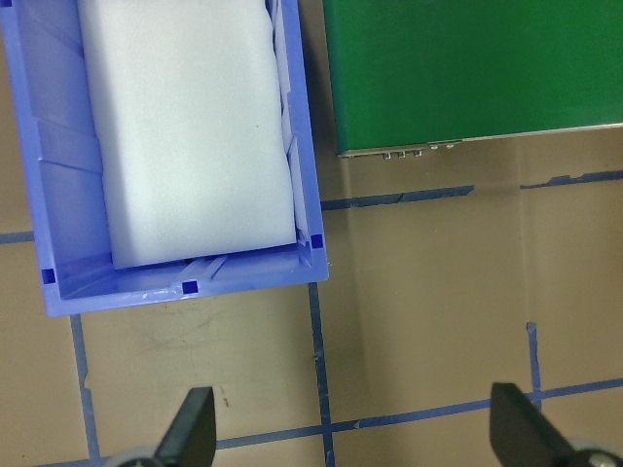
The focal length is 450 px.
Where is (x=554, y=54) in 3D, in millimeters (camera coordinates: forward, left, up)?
(409, -217, 163)

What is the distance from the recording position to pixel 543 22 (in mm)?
406

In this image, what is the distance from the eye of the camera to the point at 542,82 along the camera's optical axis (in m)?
0.41

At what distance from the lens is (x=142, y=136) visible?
41.3 centimetres

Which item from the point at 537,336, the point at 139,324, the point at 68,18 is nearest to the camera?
the point at 68,18

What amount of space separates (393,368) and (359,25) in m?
0.34

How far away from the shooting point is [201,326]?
1.534 ft

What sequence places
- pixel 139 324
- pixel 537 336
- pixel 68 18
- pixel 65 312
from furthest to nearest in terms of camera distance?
1. pixel 537 336
2. pixel 139 324
3. pixel 68 18
4. pixel 65 312

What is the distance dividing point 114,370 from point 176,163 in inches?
8.82

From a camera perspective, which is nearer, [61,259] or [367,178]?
[61,259]

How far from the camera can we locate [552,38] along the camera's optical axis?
0.41m

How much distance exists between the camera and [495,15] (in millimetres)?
402

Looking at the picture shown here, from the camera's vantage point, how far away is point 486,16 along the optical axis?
1.315ft

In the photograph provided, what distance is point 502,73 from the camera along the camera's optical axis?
0.41 meters

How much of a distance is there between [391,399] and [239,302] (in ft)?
0.65

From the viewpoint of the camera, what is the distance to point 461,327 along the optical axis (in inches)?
19.42

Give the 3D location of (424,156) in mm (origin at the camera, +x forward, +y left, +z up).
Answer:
(476, -116, 82)

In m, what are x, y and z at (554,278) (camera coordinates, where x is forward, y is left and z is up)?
(0.499, -0.265, -0.050)

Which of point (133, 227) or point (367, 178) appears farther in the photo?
point (367, 178)

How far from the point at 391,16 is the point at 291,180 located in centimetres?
16.9

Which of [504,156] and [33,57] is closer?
[33,57]

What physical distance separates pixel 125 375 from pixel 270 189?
24.5 centimetres

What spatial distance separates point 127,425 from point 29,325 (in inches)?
5.59
